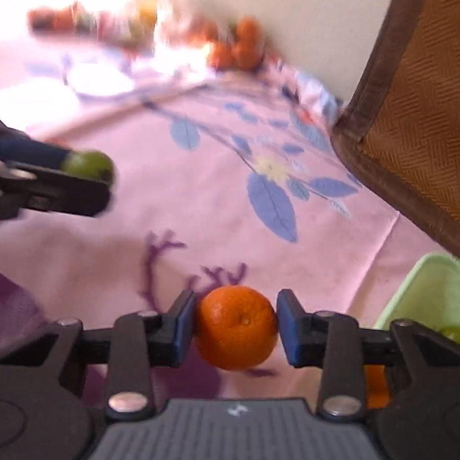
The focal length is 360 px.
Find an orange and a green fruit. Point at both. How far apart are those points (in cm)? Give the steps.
Orange: pixel (236, 327), depth ≈ 12.0 cm
Green fruit: pixel (90, 165), depth ≈ 16.3 cm
Difference across the image ≈ 9.3 cm
Depth difference = 16.3 - 12.0 = 4.3 cm
Straight-line distance = √(difference across the image² + depth difference²) = √(9.3² + 4.3²) = 10.2 cm
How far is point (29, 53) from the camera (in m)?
0.322
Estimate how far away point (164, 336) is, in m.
0.094
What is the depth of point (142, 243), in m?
0.211
